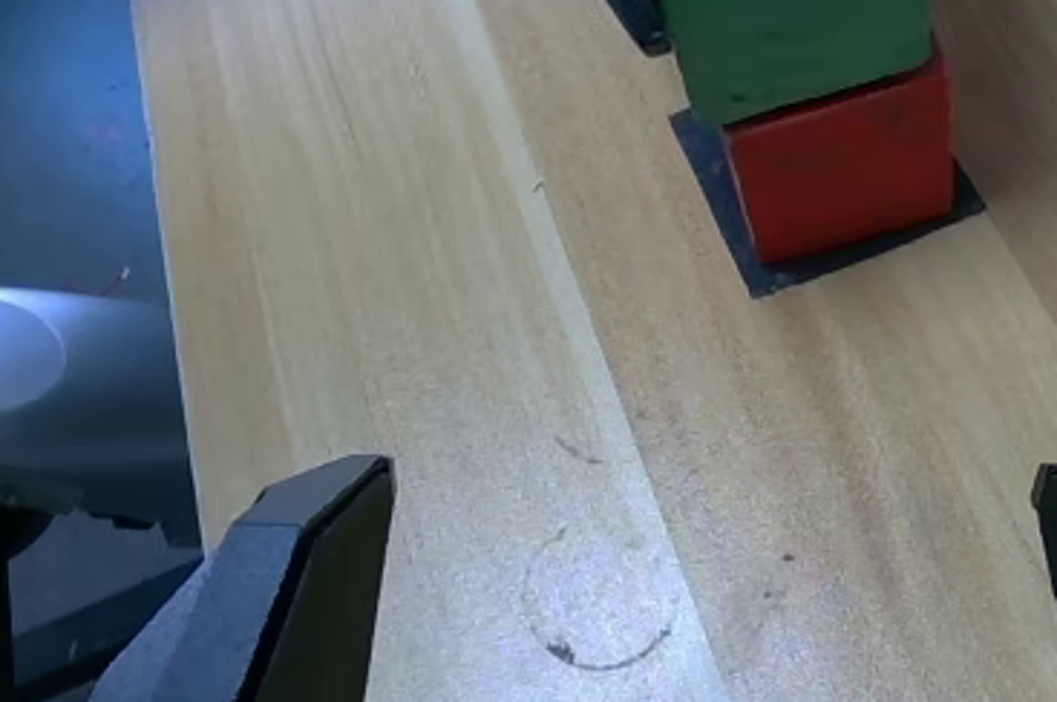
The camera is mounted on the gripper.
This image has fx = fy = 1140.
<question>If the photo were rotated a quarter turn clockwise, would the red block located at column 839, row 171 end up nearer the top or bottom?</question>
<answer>bottom</answer>
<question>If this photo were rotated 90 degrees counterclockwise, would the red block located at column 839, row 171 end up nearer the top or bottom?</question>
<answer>top</answer>
